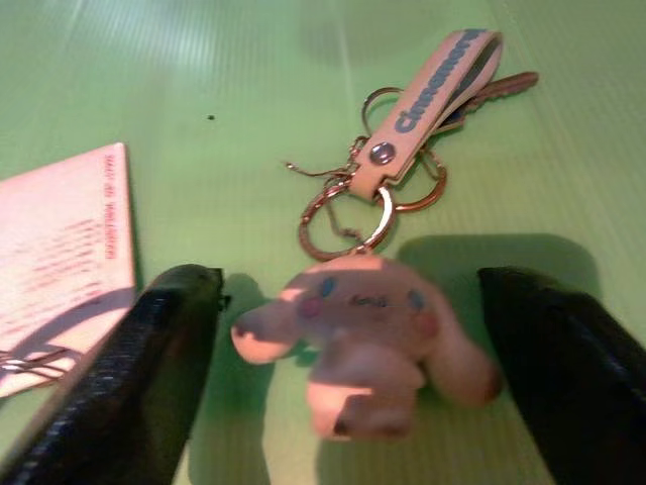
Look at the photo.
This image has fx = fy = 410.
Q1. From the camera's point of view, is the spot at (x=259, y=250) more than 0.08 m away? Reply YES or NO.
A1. YES

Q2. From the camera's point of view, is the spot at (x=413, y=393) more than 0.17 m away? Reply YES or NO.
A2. NO

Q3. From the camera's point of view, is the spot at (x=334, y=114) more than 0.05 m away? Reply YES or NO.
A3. YES

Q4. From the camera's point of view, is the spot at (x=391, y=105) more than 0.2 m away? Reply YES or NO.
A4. NO

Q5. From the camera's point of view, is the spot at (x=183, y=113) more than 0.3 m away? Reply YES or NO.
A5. NO

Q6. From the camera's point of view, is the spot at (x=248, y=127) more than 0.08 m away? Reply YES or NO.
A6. YES

